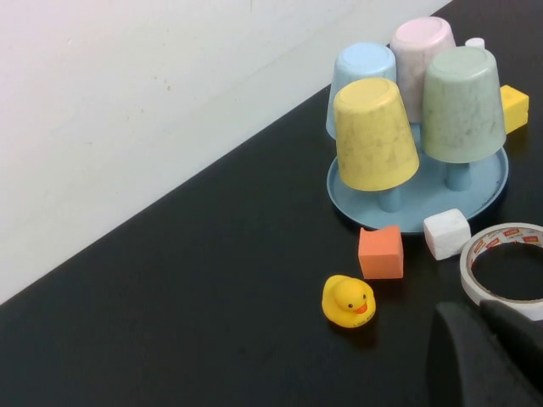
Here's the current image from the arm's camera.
Sweeping the gripper from the image's left edge toward its right edge, which object does it meet first, the yellow duck at (349, 307) or the tape at (524, 233)? the yellow duck
Should a person facing the camera turn left to look at the yellow cup at (377, 157)? yes
If you cut the photo vertically between the tape at (524, 233) and the yellow duck at (349, 307), would the yellow duck at (349, 307) be on the right-hand piece? no
